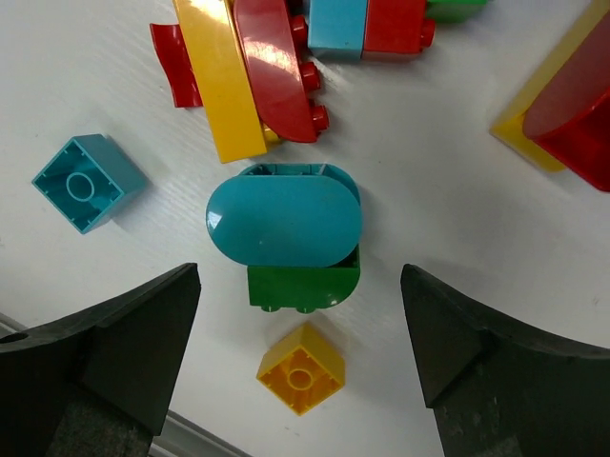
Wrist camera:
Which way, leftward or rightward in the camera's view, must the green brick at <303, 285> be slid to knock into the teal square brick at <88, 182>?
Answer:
leftward
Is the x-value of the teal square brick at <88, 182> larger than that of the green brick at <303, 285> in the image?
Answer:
no
